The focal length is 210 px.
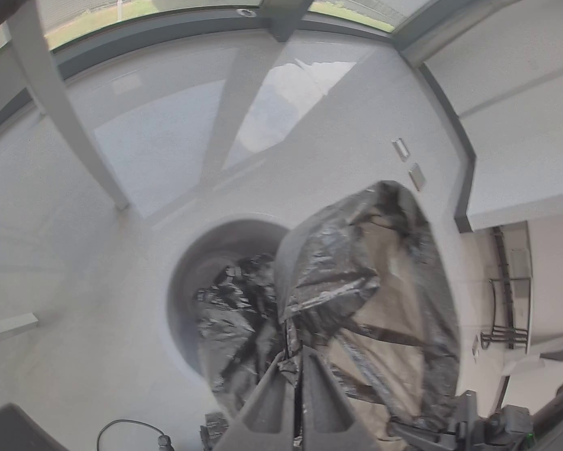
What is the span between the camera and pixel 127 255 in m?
0.375

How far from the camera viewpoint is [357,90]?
2.819 feet

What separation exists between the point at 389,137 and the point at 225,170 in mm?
804

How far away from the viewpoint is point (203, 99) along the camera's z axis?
0.516 meters

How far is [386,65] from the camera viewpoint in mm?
1136

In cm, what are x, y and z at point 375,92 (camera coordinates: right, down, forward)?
(48.6, -71.2, 94.3)

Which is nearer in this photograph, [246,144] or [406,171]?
[246,144]

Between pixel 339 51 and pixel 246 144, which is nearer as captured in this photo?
pixel 246 144

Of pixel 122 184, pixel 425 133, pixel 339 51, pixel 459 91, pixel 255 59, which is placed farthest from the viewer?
pixel 459 91

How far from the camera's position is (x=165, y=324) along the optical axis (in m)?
0.193

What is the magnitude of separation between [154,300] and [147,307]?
0.89 inches

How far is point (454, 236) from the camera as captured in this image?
3.447 feet

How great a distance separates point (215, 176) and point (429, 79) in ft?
7.456

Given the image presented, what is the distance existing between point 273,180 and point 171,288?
0.409 meters

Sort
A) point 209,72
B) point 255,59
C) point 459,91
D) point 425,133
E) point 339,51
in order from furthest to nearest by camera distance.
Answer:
point 459,91 → point 425,133 → point 339,51 → point 255,59 → point 209,72

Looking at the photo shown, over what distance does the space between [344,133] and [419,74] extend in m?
1.694

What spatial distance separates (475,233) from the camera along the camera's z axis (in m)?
1.293

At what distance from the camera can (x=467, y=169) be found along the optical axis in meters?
1.478

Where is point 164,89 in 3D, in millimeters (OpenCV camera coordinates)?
(-315, -370, 471)

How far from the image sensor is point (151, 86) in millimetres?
456

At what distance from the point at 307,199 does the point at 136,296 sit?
488mm

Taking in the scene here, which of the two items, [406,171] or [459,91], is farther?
[459,91]

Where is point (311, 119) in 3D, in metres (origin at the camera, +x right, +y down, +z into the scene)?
(0.101, -0.363, 0.675)
